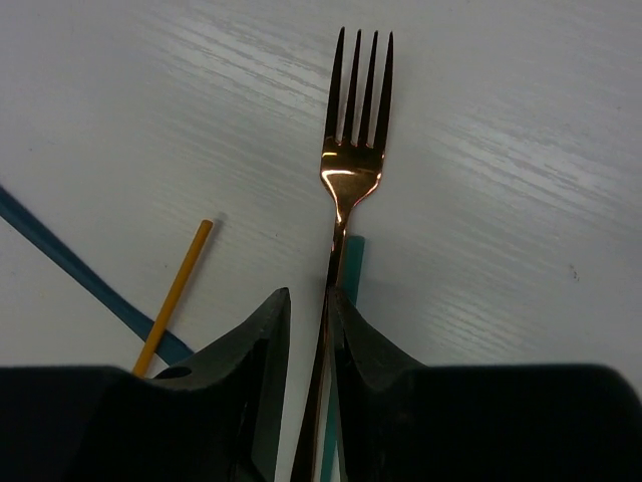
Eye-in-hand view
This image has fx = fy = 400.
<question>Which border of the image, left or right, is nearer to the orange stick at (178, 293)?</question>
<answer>left</answer>
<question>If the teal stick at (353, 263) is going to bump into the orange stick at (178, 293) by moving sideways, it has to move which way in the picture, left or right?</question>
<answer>left</answer>
